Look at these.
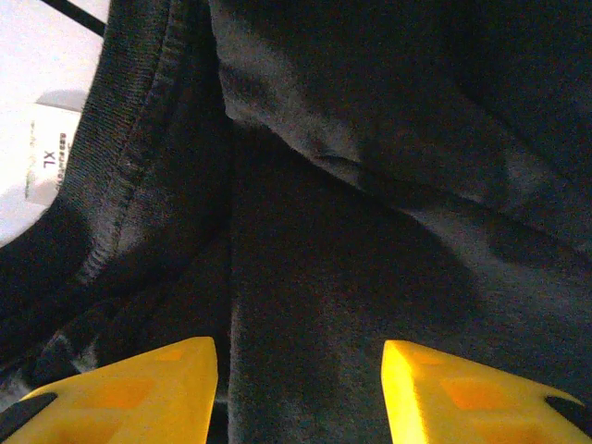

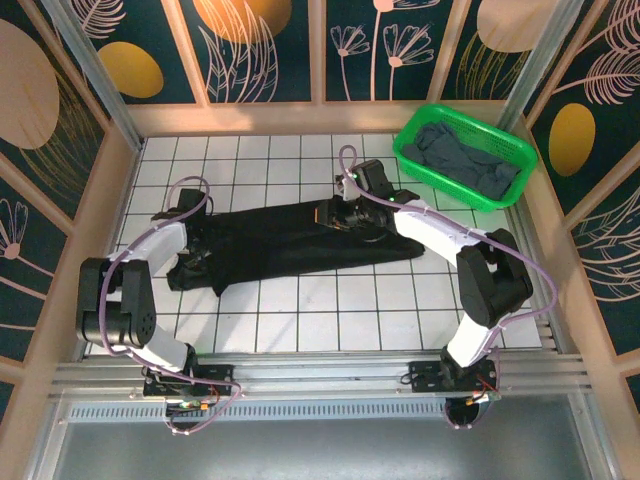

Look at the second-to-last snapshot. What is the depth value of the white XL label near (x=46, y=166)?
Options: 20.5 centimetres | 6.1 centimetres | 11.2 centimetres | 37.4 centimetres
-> 11.2 centimetres
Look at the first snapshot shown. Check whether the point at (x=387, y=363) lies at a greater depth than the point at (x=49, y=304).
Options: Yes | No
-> No
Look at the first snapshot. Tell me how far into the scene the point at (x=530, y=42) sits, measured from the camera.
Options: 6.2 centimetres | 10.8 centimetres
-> 10.8 centimetres
